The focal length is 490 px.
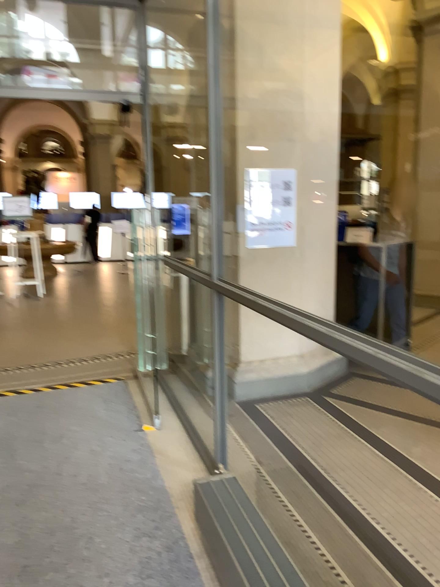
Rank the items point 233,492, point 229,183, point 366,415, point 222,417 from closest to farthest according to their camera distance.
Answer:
point 233,492 < point 222,417 < point 366,415 < point 229,183

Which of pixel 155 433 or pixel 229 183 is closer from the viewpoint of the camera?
pixel 155 433

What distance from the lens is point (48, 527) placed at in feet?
7.72

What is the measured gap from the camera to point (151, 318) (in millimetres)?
3496

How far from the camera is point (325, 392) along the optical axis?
4066 mm

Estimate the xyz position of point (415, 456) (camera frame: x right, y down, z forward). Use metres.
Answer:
(1.17, 1.00, 2.95)

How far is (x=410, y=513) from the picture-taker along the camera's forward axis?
245cm

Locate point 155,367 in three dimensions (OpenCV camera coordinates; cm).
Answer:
(-47, 54, 351)

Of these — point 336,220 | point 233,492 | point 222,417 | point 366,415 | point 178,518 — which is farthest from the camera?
point 336,220

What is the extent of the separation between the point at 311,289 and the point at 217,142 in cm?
148

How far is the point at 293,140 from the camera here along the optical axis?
3.85 meters

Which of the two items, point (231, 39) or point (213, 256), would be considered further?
point (231, 39)

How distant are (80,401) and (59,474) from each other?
1130mm

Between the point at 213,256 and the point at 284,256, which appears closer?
the point at 213,256

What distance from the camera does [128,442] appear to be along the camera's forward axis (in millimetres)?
3193

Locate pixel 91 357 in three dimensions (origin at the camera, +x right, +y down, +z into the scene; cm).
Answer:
(-129, 66, 486)

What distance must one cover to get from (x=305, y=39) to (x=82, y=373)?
3432 mm

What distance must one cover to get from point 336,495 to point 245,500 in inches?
23.7

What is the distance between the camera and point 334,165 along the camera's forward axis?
4.37 m

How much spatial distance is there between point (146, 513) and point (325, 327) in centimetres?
156

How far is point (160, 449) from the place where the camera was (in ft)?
10.1

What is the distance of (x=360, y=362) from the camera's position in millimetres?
1272

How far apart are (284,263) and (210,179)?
97cm
